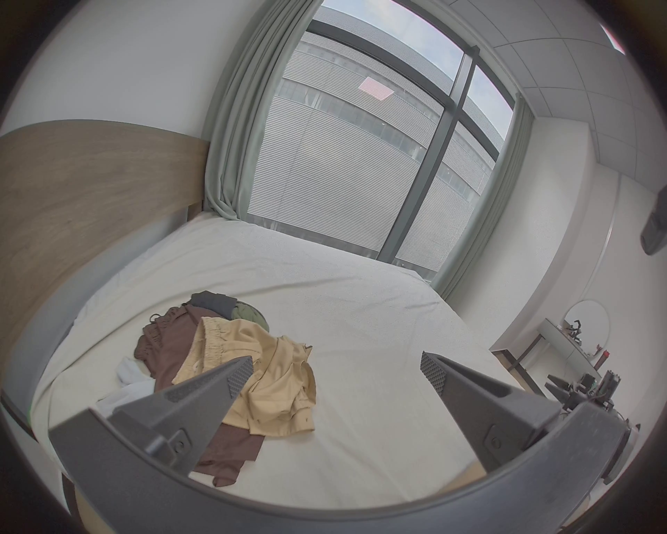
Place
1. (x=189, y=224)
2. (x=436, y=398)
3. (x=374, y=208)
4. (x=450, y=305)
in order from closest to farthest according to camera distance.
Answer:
1. (x=436, y=398)
2. (x=189, y=224)
3. (x=374, y=208)
4. (x=450, y=305)

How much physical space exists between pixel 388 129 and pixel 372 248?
1.056m

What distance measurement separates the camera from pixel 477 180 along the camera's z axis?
4.826 ft

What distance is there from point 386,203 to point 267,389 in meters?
1.576

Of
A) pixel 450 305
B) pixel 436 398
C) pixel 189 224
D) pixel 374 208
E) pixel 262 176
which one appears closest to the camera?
pixel 436 398

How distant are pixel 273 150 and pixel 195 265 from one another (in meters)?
0.946

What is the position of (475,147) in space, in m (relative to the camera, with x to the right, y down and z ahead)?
(1.448, -1.220, 1.310)

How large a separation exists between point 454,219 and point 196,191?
2219 millimetres

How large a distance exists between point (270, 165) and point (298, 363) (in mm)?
1256

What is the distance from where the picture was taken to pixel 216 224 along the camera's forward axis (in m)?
0.968

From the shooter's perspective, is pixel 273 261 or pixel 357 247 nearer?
pixel 273 261

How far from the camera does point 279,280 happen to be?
76.2 centimetres

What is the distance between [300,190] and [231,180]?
50.2 cm

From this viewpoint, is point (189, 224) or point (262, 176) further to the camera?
point (262, 176)

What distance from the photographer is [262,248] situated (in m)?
0.948

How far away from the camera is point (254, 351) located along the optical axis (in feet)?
0.992

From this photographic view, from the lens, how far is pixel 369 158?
50.32 inches

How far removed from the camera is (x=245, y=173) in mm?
1007

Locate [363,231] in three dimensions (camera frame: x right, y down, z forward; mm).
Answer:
(272, -323, 1600)

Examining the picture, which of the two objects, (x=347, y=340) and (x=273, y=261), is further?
(x=273, y=261)

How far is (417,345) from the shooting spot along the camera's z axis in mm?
714

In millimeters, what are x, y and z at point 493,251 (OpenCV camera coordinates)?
(1771, -172, 1578)

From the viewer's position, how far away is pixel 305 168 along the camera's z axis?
3.968ft
